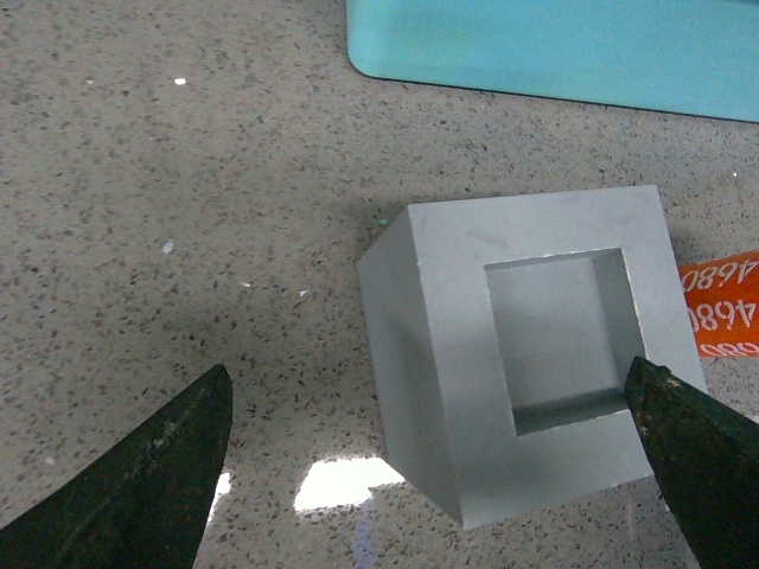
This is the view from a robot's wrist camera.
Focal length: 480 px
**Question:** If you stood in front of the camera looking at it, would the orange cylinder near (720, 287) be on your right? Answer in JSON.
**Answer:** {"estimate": "no"}

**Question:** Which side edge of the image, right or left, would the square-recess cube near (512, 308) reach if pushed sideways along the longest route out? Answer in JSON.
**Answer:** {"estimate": "left"}

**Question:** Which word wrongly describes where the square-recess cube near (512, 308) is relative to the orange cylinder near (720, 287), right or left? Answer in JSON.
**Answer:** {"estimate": "right"}

